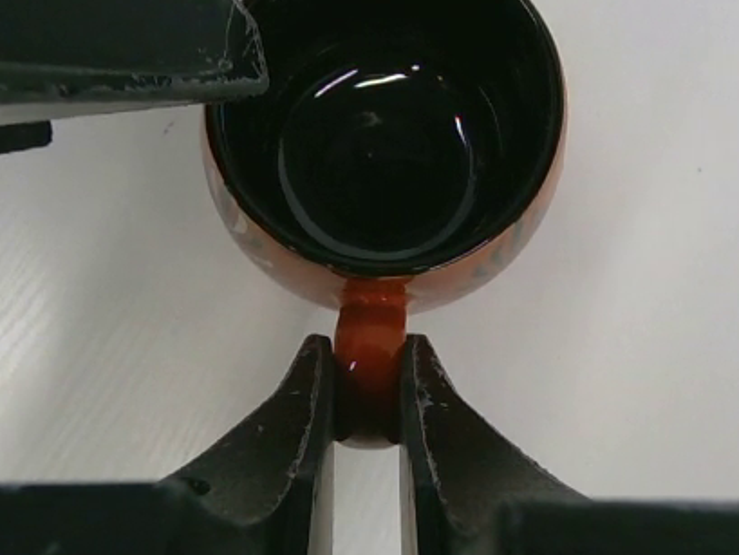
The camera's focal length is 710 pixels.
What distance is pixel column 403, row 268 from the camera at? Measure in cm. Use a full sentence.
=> Relative to the camera, pixel column 403, row 268 sits at a depth of 13.4 cm.
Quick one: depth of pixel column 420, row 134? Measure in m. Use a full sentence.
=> From where the picture was taken, pixel column 420, row 134 is about 0.171 m away.
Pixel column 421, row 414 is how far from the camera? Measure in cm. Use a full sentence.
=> The camera is separated from pixel column 421, row 414 by 10.0 cm.
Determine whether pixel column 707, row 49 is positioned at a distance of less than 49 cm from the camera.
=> yep
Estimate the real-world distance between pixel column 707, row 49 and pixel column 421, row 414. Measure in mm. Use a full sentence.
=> The estimated distance from pixel column 421, row 414 to pixel column 707, row 49 is 234 mm.
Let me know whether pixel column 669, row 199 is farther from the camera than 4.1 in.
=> yep
